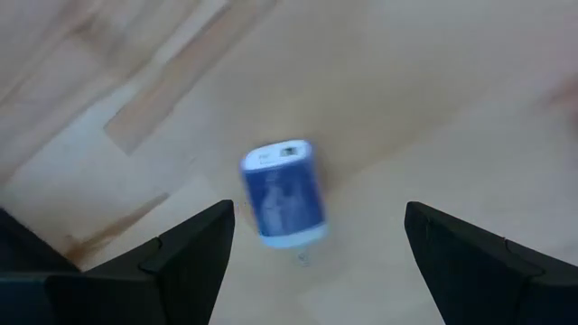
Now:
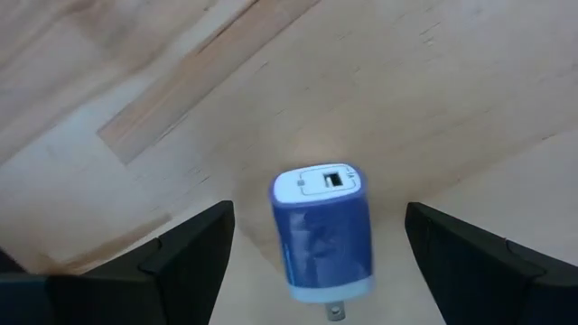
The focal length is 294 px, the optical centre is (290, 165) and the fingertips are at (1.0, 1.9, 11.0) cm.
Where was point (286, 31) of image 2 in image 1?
[250, 30]
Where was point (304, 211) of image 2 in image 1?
[265, 175]
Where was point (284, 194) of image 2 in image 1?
[249, 164]
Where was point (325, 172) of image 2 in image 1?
[283, 147]
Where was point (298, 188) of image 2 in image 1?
[260, 159]
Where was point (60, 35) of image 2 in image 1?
[68, 52]
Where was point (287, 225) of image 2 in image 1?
[253, 187]
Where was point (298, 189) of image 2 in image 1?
[260, 160]
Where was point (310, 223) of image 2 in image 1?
[270, 184]
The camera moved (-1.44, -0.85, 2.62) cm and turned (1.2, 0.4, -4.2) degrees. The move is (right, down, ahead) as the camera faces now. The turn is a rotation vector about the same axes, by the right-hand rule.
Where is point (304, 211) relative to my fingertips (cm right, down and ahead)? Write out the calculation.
Same point in image 1: (265, 175)
Lens distortion: small
Without the rotation = (265, 175) rotated by (-1.2, -0.4, 4.2) degrees = (262, 179)
Disparity in x = 262 − 304 = -42 px
Pixels from centre = 262 − 290 = -28 px
Depth = (focal length × move right − pixels from centre × move ahead) ÷ disparity = (294 × (-1.44) − (-28) × 2.62) ÷ (-42) = (-423.36 − (-73.36)) ÷ (-42) = -350 ÷ (-42) = 8.3 cm
Right of the camera = (x − centre x) × depth ÷ focal length = (304 − 290) × 8.3 ÷ 294 = 0.4 cm
Down from the camera = (y − centre y) × depth ÷ focal length = (211 − 165) × 8.3 ÷ 294 = 1.3 cm
Offset = (right, down, depth) − fingertips = (0.4, 1.3, 8.3) − (1.0, 1.9, 11.0) = (-0.6, -0.6, -2.7) cm
If I closed now, would that point be between the fingertips? maybe
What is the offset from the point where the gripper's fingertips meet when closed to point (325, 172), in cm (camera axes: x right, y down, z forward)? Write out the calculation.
Same point in image 1: (283, 147)
Lens distortion: small
Without the rotation = (283, 147) rotated by (-1.2, -0.4, 4.2) degrees = (282, 153)
Disparity in x = 282 − 325 = -43 px
Pixels from centre = 282 − 290 = -8 px
Depth = (focal length × move right − pixels from centre × move ahead) ÷ disparity = (294 × (-1.44) − (-8) × 2.62) ÷ (-43) = (-423.36 − (-20.96)) ÷ (-43) = -402.4 ÷ (-43) = 9.4 cm
Right of the camera = (x − centre x) × depth ÷ focal length = (325 − 290) × 9.4 ÷ 294 = 1.1 cm
Down from the camera = (y − centre y) × depth ÷ focal length = (172 − 165) × 9.4 ÷ 294 = 0.2 cm
Offset = (right, down, depth) − fingertips = (1.1, 0.2, 9.4) − (1.0, 1.9, 11.0) = (0.1, -1.7, -1.6) cm
If I closed now, would that point be between the fingertips? no
